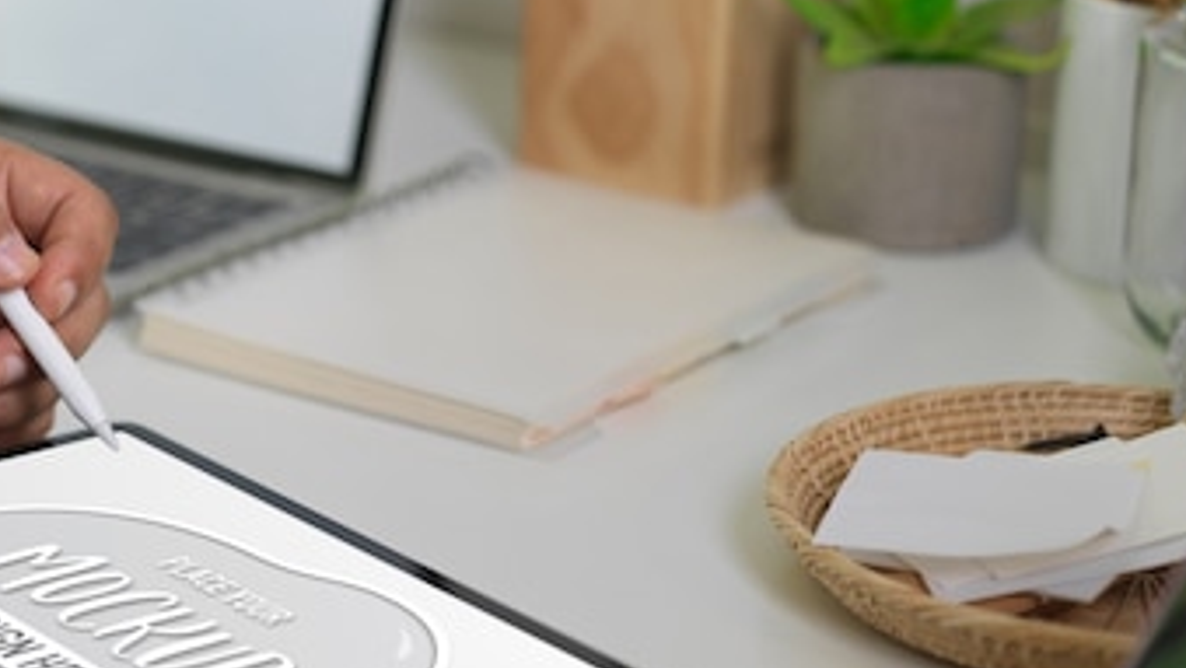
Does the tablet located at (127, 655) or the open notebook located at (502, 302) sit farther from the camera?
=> The open notebook
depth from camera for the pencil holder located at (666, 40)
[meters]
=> Approximately 1.49 metres
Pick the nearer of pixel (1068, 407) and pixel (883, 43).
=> Pixel (1068, 407)
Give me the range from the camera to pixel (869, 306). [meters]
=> Approximately 1.42 metres
